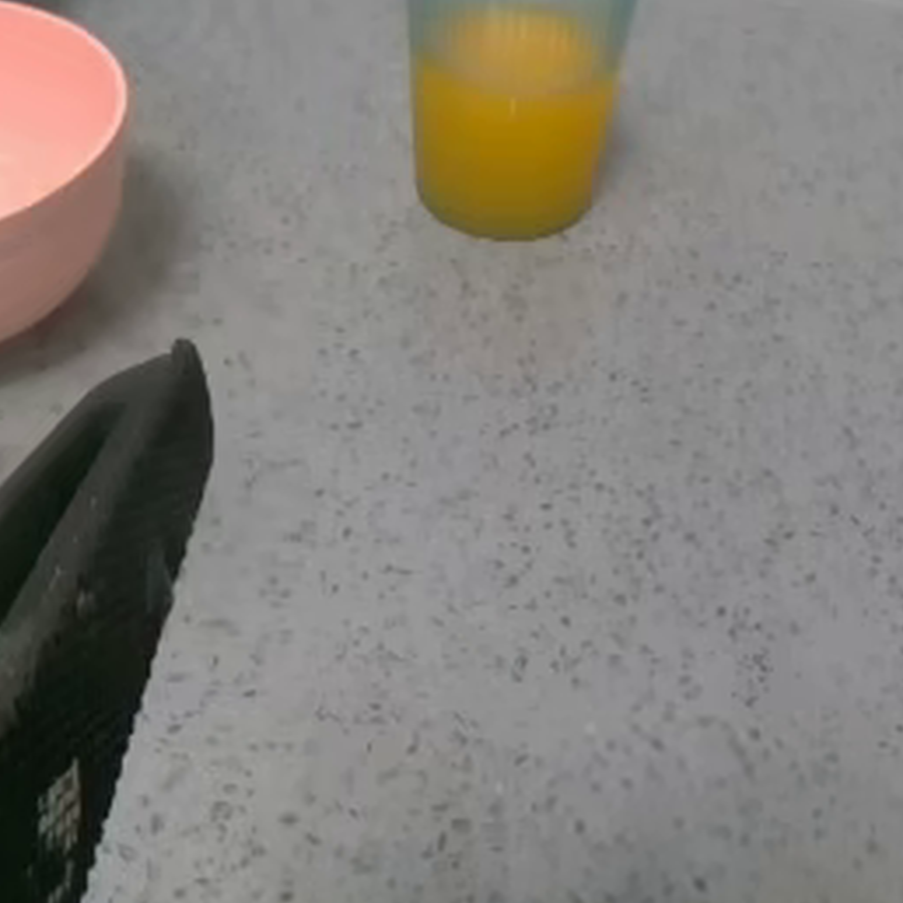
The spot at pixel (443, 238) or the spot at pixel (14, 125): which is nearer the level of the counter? The spot at pixel (443, 238)
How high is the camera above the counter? Approx. 26.0 cm
